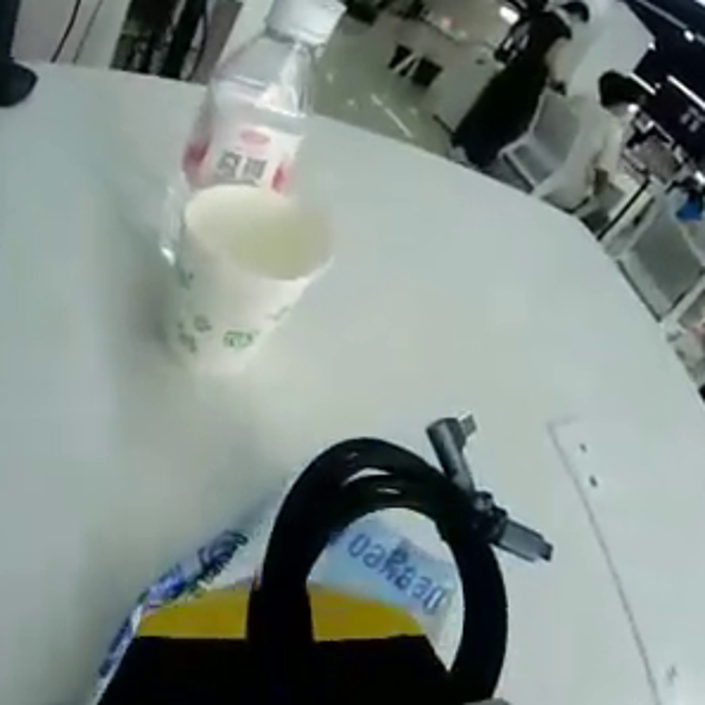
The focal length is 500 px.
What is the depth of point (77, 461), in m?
0.209
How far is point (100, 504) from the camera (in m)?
0.203
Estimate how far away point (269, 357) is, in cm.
29.5
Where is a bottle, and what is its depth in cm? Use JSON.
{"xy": [250, 129], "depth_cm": 23.0}
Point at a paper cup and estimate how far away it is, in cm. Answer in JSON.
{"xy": [255, 248], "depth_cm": 24.5}
